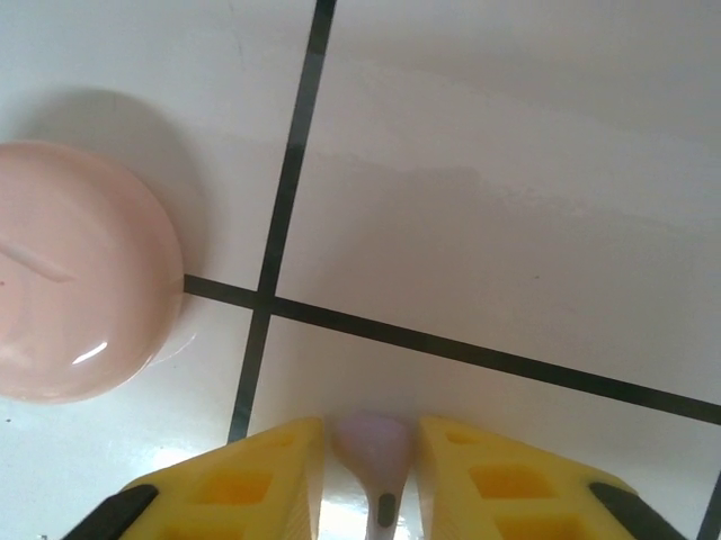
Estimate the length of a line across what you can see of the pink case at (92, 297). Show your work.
Real size ≈ 4.6 cm
Opposite edges: (92, 155), (92, 396)
Apparent size = 396 − 155 = 241 px
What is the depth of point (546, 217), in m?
0.086
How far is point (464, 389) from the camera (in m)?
0.091
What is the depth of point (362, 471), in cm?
9.2
